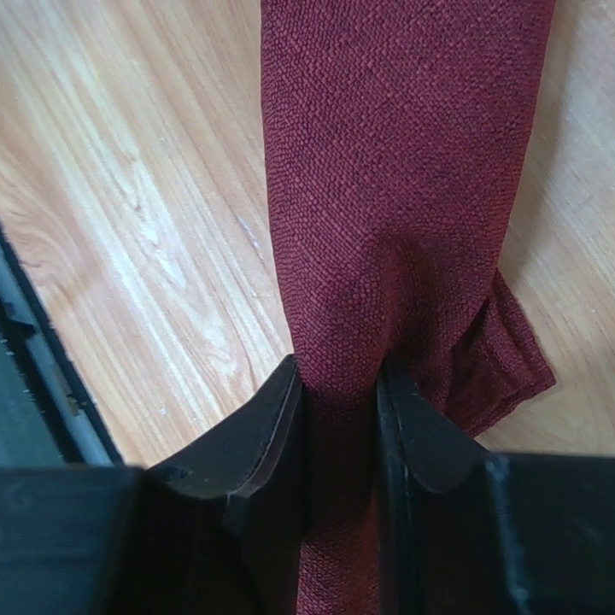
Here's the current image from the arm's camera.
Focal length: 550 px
Query: Relative to the hand, does the cloth at (396,179) fall on the left or right?
Result: right
Query: How far does the hand have to reach forward to get level with the cloth at (396,179)? Answer in centimetres. Roughly is fine. Leave out the unit.
Result: 1
